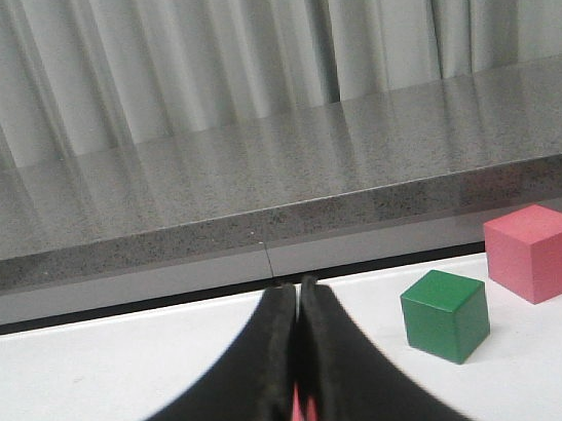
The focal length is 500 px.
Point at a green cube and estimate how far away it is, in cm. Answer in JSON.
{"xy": [445, 306], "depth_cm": 38.7}
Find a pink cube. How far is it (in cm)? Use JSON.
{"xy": [536, 245], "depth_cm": 42.9}
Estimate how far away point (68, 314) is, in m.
0.620
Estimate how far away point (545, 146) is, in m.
0.530
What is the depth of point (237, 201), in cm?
58.9
